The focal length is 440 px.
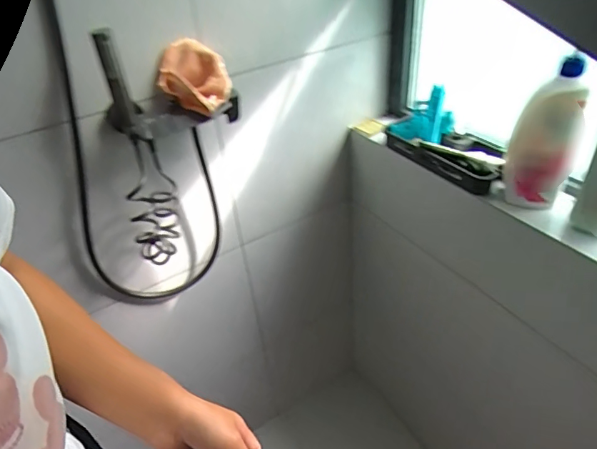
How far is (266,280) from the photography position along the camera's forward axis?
1.270m

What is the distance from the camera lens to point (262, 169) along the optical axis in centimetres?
141.1

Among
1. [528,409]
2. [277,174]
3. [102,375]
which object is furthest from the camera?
[277,174]

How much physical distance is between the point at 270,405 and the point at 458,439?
1.977 feet

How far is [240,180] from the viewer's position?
1.453 m

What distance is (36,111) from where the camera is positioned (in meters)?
0.709

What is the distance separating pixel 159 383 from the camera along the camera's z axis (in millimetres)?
466

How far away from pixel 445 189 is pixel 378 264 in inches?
16.68

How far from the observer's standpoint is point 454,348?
3.762 ft

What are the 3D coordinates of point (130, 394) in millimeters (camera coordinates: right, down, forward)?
(-171, 173, 450)

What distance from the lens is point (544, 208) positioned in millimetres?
757

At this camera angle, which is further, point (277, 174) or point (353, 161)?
point (277, 174)

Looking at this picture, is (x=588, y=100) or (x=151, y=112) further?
(x=151, y=112)

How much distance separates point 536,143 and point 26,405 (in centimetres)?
76.1

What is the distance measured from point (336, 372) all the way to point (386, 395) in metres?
0.181

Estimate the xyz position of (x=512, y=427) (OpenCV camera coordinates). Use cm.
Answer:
(53.3, 50.6, 110.3)

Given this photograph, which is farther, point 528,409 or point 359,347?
point 359,347

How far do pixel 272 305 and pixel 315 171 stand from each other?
424 millimetres

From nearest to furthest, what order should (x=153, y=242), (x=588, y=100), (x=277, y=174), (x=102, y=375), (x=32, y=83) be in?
(x=102, y=375) → (x=588, y=100) → (x=32, y=83) → (x=153, y=242) → (x=277, y=174)

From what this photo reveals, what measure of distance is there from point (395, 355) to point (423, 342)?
0.475 feet

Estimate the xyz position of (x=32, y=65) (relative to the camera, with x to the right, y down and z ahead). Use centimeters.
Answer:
(-40.9, -24.4, 68.1)

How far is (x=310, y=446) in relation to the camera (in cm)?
145.2

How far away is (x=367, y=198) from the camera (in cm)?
114.0
